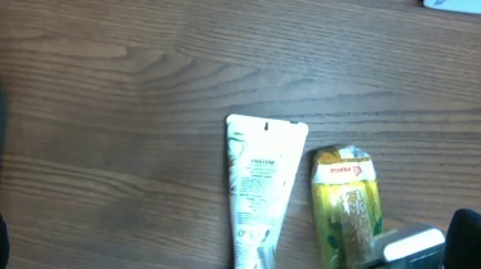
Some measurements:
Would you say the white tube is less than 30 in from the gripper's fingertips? yes
